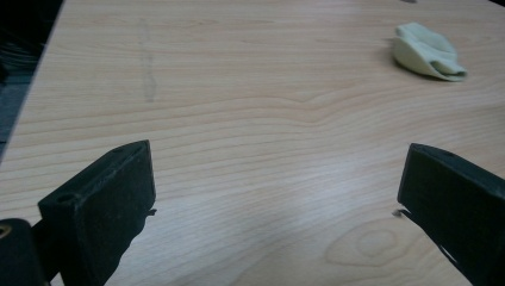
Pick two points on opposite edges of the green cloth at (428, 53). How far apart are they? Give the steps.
Physical span ≈ 8.4 cm
Endpoints: (397, 38), (466, 72)
Apparent span = √((466 − 397)² + (72 − 38)²) = 77 px
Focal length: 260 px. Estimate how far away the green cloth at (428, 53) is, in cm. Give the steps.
Depth = focal length × physical span / apparent span = 260 × 8.4 / 77 = 28.4 cm
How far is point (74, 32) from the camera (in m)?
0.252
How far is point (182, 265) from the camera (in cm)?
11.8
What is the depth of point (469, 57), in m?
0.333
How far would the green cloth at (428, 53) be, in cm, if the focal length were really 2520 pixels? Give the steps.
Depth = focal length × physical span / apparent span = 2520 × 8.4 / 77 = 274.9 cm
